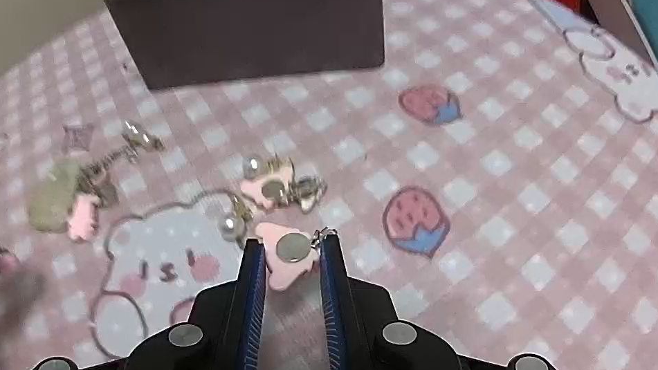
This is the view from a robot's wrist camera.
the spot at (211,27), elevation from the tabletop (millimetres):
39
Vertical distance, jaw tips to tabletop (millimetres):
32
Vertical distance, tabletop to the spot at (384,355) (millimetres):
69
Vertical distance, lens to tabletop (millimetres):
154
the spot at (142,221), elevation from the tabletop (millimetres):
0
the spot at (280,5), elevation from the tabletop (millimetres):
46
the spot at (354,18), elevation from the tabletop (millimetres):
34
